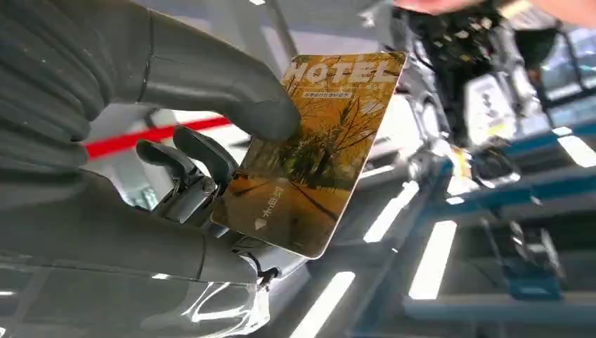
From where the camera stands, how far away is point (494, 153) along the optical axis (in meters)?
1.83

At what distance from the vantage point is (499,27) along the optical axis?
170.8cm

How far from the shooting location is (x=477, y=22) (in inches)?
67.29

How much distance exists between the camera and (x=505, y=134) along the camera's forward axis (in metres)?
1.68

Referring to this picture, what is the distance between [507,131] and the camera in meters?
1.67
